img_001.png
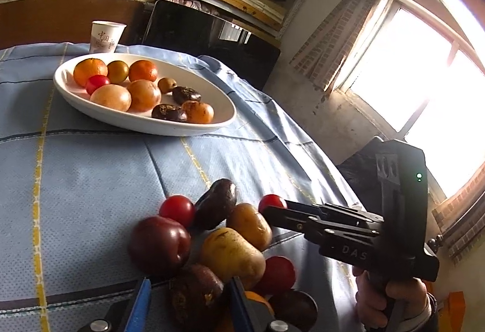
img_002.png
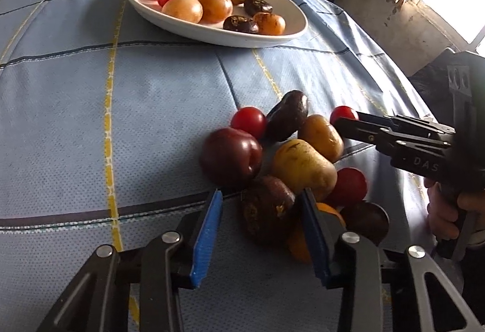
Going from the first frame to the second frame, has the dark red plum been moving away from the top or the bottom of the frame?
The bottom.
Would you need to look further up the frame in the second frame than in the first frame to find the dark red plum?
Yes.
